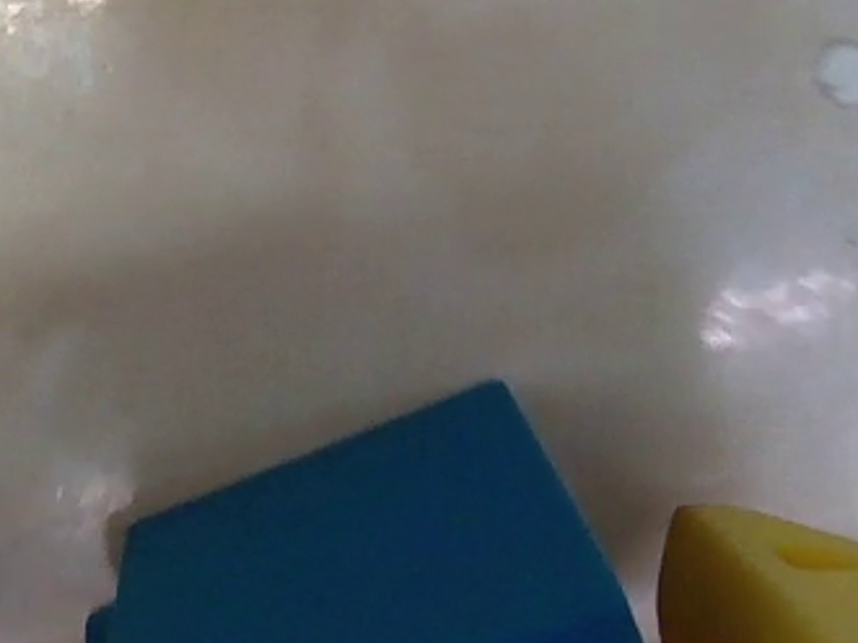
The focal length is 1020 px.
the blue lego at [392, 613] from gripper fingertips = 2 cm
